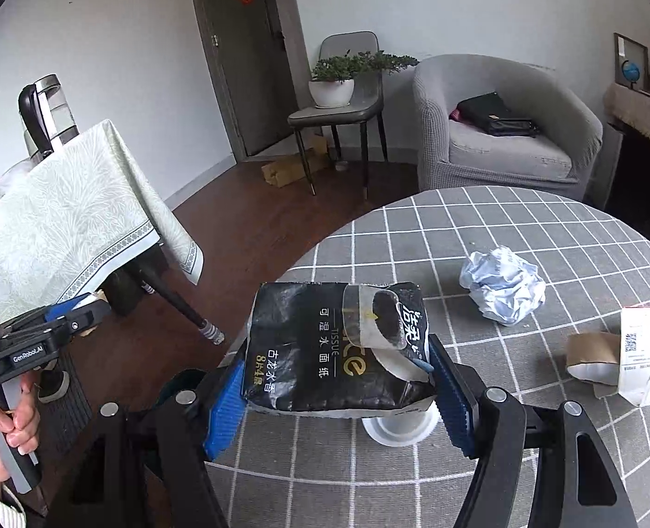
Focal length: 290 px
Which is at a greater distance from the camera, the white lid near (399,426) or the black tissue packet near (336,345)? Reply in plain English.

The more distant is the white lid.

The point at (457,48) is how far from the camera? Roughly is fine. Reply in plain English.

100 cm.

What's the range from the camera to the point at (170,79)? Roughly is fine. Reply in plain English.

It's about 147 cm away.

